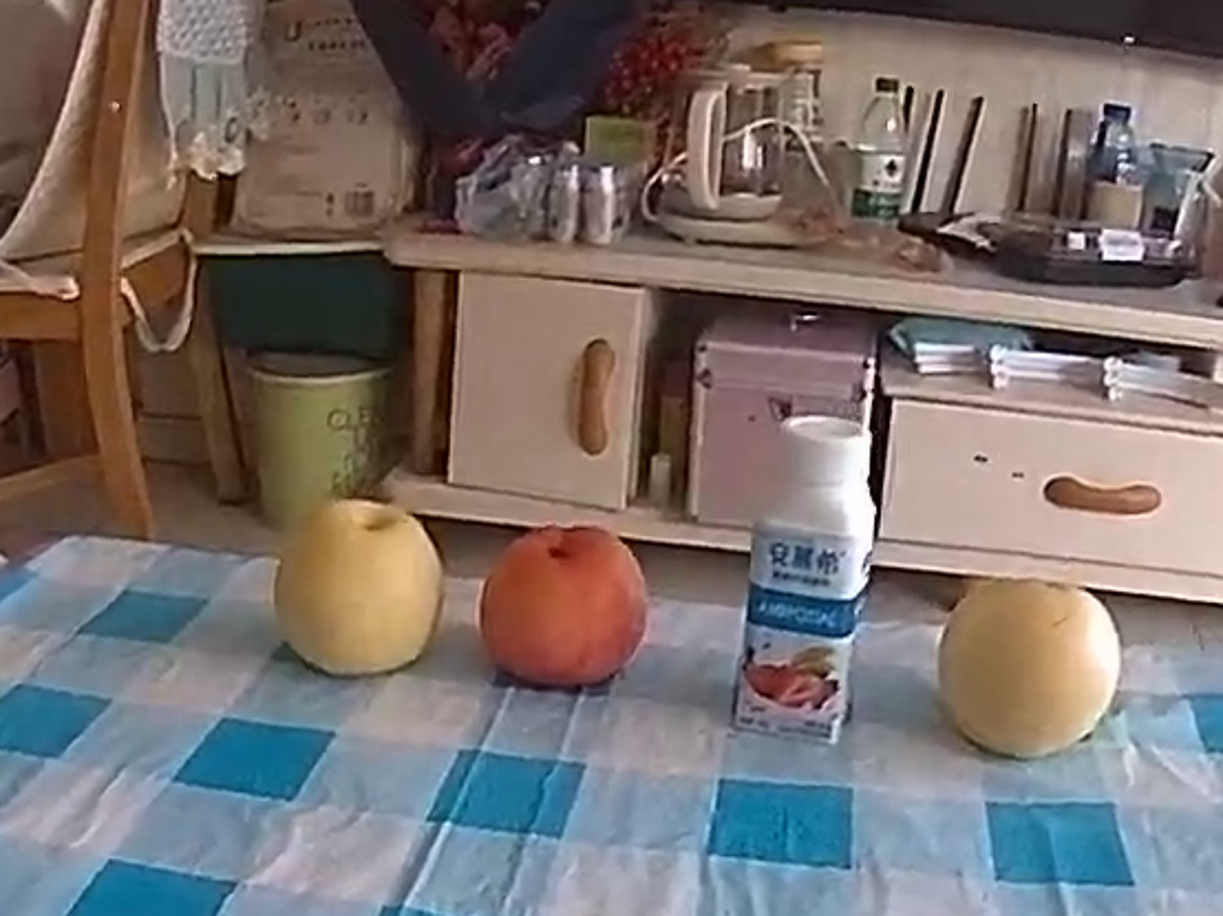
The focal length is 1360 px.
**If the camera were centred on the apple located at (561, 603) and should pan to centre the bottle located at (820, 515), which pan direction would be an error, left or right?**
Left.

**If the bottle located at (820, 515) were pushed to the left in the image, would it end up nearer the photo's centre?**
Yes.

